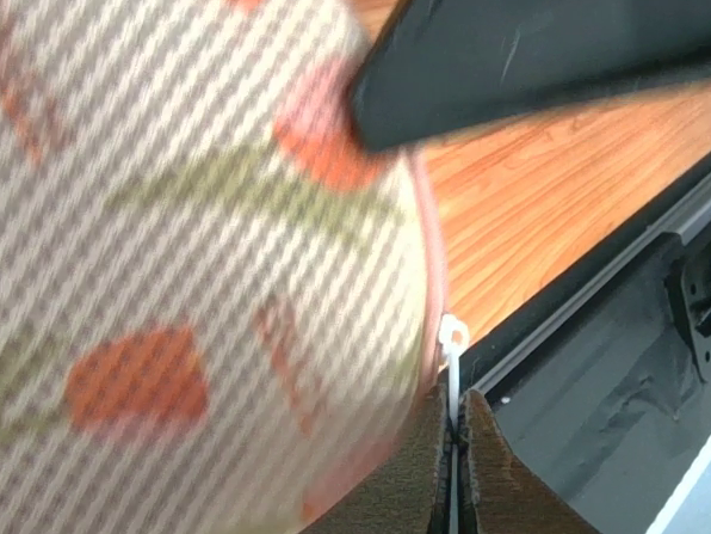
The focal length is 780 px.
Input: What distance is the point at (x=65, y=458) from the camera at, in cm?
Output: 11.9 centimeters
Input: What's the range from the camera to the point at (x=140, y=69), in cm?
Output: 12.3 centimeters
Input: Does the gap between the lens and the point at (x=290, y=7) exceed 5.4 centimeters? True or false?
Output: true
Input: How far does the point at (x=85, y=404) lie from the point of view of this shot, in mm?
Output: 121 millimeters
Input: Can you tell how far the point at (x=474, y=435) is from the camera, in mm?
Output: 116 millimeters
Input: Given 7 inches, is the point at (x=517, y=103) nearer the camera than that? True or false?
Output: true
